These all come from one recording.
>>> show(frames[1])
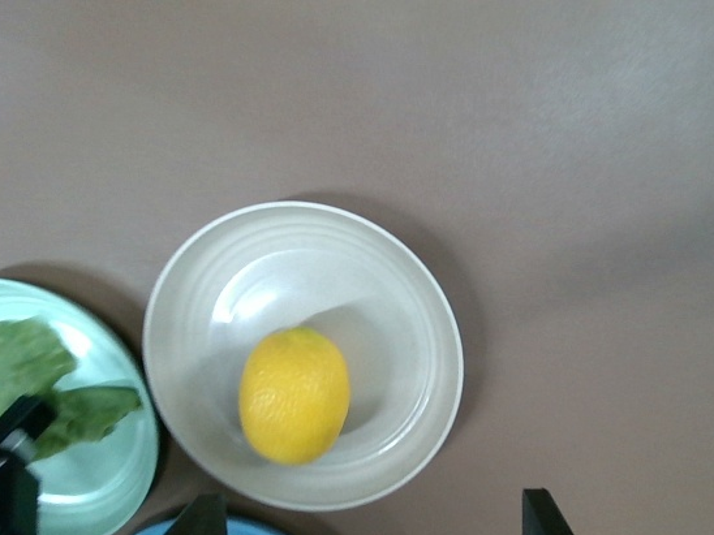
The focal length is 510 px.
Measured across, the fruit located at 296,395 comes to 61 mm.
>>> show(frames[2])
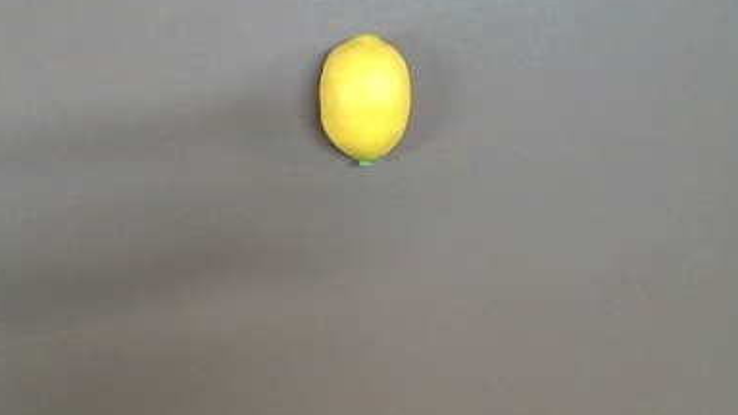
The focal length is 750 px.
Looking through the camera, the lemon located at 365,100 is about 486 mm away.
